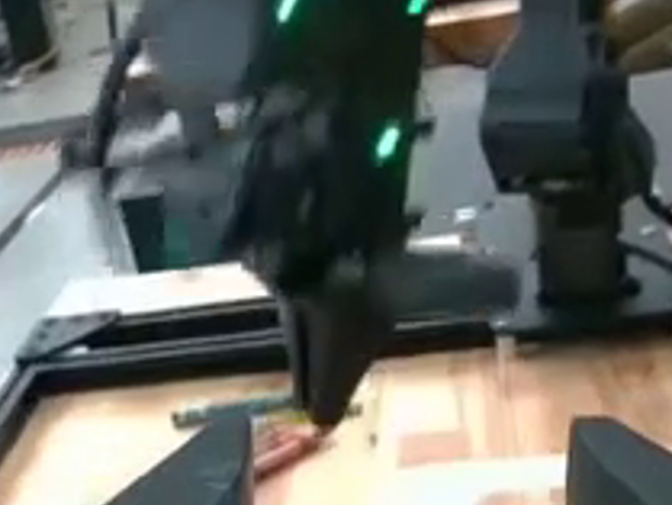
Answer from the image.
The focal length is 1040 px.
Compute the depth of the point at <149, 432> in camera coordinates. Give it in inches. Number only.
24.9

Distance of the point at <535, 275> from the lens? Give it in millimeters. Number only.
679

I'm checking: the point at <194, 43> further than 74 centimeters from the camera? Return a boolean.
false

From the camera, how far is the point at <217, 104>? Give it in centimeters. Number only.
37.7

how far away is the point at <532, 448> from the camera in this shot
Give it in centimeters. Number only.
55.5

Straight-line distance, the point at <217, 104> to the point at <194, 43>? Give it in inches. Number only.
0.9

